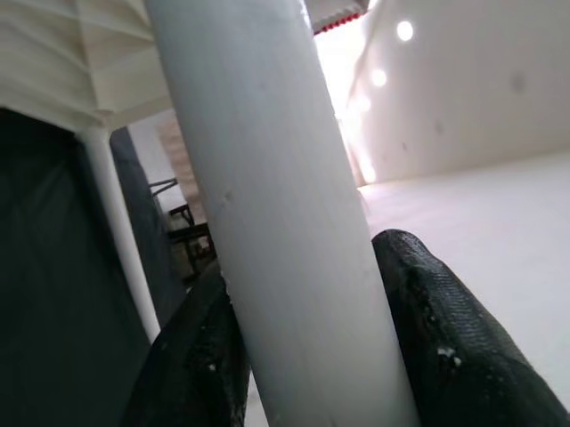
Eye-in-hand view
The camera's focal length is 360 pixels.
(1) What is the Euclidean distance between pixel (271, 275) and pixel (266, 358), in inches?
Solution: Roughly 0.6 inches in a straight line.
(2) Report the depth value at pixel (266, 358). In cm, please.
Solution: 6.3 centimeters from the camera.
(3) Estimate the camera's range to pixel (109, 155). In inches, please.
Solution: It's 30.7 inches away.
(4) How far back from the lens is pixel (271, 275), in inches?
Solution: Pixel (271, 275) sits about 2.4 inches away.
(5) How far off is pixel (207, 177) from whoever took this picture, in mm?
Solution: The depth is 62 millimeters.
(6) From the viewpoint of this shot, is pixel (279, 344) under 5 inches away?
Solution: yes
